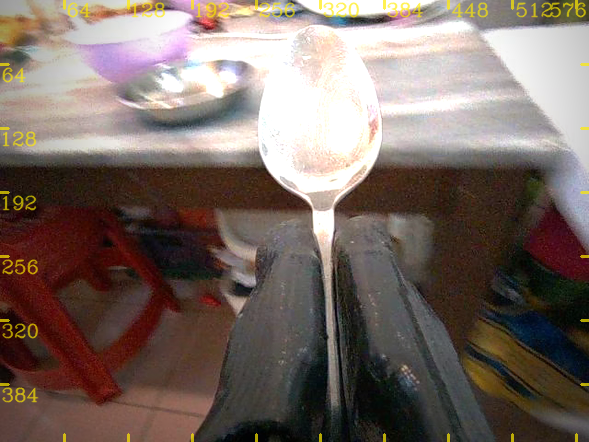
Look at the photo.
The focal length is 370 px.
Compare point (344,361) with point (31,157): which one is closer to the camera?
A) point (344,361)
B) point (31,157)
A
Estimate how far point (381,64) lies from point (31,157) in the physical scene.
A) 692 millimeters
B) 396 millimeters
B
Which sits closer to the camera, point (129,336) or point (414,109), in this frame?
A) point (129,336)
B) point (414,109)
B
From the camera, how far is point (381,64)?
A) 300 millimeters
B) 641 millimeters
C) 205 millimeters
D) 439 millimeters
D
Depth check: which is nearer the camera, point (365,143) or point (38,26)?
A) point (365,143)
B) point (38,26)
A
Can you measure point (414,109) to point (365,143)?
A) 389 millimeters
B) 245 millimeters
B
